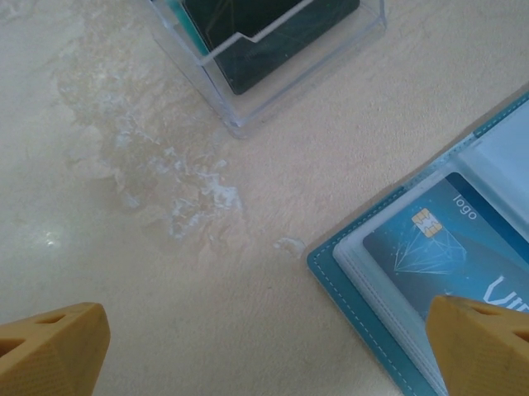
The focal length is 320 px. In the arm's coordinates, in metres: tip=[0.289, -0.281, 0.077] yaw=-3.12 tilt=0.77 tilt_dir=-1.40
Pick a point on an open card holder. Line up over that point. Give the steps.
Open card holder: at (326, 267)
Spot straight below the gripper: (281, 307)
Error right in the image ≈ 0.022 m
Error up in the image ≈ 0.018 m
Image right, in the arm's axes = (cos(yaw), sin(yaw)) = (cos(-3.12), sin(-3.12)) = (-1.000, -0.022)
Image up, in the arm's axes = (-sin(yaw), cos(yaw)) = (0.022, -1.000)
Move = error right × image right + error up × image up = 0.022 × (-1.000, -0.022) + 0.018 × (0.022, -1.000) = (-0.022, -0.018) m
New position = tip + move = (0.289, -0.281) + (-0.022, -0.018) = (0.267, -0.299) m
Distance to move = √((-0.022)² + (-0.018)²) = 0.028 m
Lined up to begin with (within 0.02 m)? 0.028 ≥ 0.02, so no
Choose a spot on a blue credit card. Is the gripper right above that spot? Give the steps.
Blue credit card: at (430, 248)
Spot straight below the gripper: (281, 307)
Error right in the image ≈ 0.066 m
Error up in the image ≈ 0.025 m
Image right, in the arm's axes = (cos(yaw), sin(yaw)) = (cos(-3.12), sin(-3.12)) = (-1.000, -0.022)
Image up, in the arm's axes = (-sin(yaw), cos(yaw)) = (0.022, -1.000)
Move = error right × image right + error up × image up = 0.066 × (-1.000, -0.022) + 0.025 × (0.022, -1.000) = (-0.065, -0.026) m
New position = tip + move = (0.289, -0.281) + (-0.065, -0.026) = (0.224, -0.307) m
Distance to move = √((-0.065)² + (-0.026)²) = 0.070 m
Lined up (within 0.02 m)? 0.070 ≥ 0.02, so no
